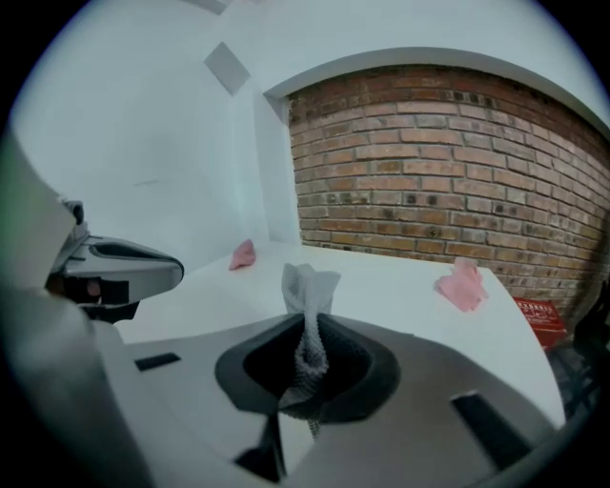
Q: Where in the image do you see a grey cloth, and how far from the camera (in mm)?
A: x=307, y=315, 98 mm
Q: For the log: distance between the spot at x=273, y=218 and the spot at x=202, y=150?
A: 402 mm.
